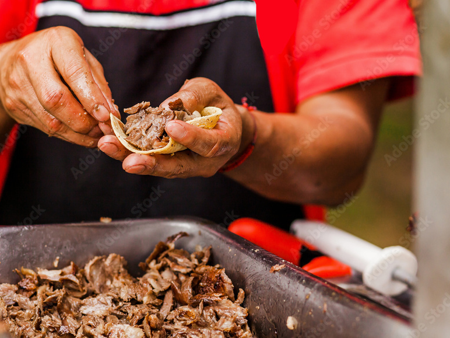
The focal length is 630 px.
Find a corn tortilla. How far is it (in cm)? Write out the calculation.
Location: (172, 145)
Opposite edges: (120, 142), (218, 119)
Size in the image = sqrt((218 - 120)^2 + (142 - 119)^2) = 101 px
Actual size ≈ 9.7 cm
Distance = focal length * actual size / size in the image = 630 * 9.7 / 101 = 60.5 cm
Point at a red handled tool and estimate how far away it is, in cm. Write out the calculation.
Location: (288, 248)
Opposite edges: (234, 221), (348, 275)
Size in the image = sqrt((348 - 234)^2 + (275 - 221)^2) = 126 px
Actual size ≈ 13.6 cm
Distance = focal length * actual size / size in the image = 630 * 13.6 / 126 = 68.0 cm
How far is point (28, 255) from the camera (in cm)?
63.4
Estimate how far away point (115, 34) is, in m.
0.820
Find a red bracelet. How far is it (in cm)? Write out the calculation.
Location: (249, 146)
Opposite edges: (235, 168), (253, 106)
Size in the image = sqrt((253 - 235)^2 + (168 - 106)^2) = 65 px
Actual size ≈ 7.2 cm
Distance = focal length * actual size / size in the image = 630 * 7.2 / 65 = 69.8 cm
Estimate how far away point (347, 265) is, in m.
0.692
